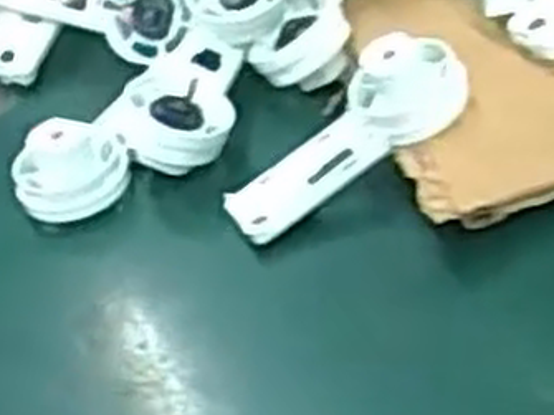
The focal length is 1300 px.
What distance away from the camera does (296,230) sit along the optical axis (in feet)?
1.462

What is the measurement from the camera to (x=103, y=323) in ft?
1.486

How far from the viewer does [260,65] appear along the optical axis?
514 millimetres

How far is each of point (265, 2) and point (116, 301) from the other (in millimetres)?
135

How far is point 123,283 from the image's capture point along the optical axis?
0.460 meters

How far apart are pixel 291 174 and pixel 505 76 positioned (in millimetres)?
86

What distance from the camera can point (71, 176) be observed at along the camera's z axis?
483 mm

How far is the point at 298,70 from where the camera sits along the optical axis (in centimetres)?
49.7

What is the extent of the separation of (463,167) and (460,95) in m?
0.033

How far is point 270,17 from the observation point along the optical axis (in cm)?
51.0

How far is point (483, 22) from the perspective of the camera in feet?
1.596

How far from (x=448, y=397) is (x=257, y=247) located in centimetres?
8.9

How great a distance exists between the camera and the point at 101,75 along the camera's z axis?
556 mm

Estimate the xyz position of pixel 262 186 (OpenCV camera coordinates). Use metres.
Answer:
(-0.005, -0.008, 0.456)

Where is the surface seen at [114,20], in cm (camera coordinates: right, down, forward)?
(-6.9, -8.0, 55.6)

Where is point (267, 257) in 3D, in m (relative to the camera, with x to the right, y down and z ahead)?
(-0.003, 0.017, 0.447)

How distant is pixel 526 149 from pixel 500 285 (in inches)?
1.85
